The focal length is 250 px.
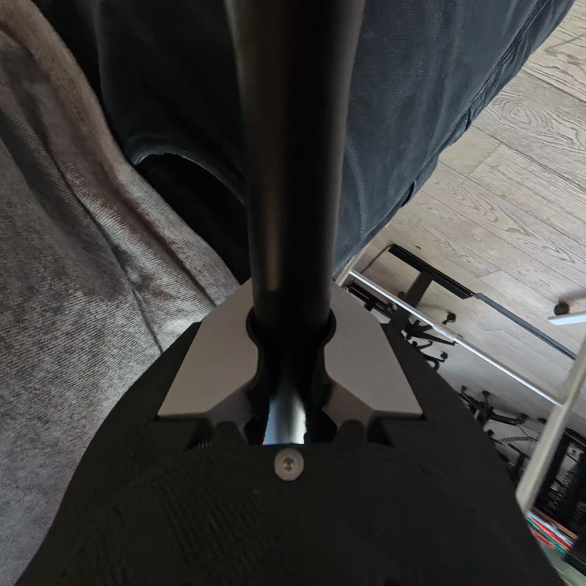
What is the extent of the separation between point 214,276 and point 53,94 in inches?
5.17

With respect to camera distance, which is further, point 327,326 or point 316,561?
point 327,326

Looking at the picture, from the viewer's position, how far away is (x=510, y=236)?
3.364ft

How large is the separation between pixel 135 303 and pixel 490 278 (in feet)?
5.317

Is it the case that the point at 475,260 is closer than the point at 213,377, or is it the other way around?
the point at 213,377

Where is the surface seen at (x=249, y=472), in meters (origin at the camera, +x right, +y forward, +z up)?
(-0.009, 0.049, -0.036)

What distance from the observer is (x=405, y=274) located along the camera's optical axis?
1799 mm

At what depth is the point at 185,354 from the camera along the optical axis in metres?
0.081

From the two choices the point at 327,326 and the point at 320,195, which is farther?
the point at 327,326

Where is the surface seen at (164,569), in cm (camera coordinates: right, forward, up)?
(-2.0, 3.8, -4.3)

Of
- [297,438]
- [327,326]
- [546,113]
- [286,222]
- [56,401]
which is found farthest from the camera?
[546,113]

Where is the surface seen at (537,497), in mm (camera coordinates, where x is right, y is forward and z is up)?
(2352, 2370, -1970)

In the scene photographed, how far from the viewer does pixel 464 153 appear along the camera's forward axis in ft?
2.819

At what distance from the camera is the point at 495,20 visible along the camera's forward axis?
143 millimetres

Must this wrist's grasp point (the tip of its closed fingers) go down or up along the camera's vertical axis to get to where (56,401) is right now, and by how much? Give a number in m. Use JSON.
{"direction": "down", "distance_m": 0.071}

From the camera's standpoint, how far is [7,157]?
0.396 feet

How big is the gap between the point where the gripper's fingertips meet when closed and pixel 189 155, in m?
0.099

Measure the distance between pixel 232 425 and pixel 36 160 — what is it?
0.568 ft

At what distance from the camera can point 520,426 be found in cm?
296.3

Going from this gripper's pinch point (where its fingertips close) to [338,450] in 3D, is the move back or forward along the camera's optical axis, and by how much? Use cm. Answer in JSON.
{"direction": "back", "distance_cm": 10.1}

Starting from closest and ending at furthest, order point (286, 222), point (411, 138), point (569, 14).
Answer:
point (286, 222) < point (411, 138) < point (569, 14)

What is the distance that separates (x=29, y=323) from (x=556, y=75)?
1.039 meters

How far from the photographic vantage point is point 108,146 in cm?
15.1

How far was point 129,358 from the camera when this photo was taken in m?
0.154

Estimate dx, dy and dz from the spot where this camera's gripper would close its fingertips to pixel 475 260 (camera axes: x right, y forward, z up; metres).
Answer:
(0.932, 1.101, 0.154)

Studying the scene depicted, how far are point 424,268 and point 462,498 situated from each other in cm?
168.9

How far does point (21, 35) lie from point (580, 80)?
994mm
